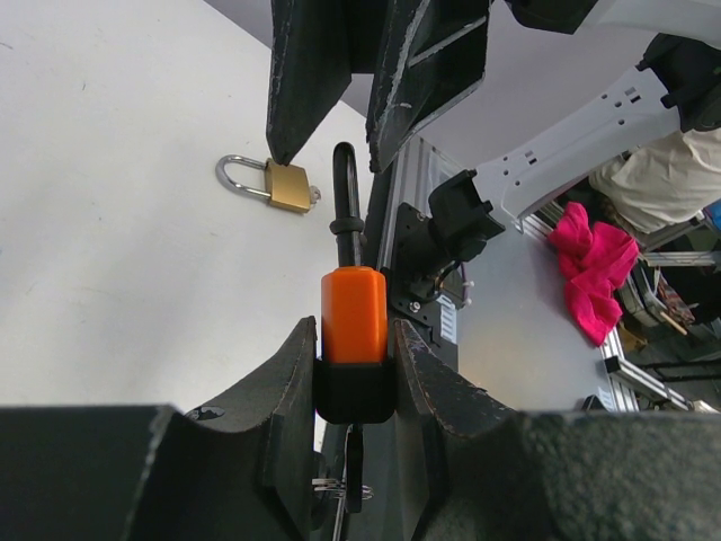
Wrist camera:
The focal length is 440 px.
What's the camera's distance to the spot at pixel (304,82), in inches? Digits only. 6.1
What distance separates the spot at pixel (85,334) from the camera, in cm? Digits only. 33.6
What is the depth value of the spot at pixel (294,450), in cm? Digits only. 8.3
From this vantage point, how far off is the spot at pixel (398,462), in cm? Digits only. 44.4
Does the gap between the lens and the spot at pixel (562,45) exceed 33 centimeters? Yes
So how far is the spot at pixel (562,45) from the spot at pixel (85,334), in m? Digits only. 0.733
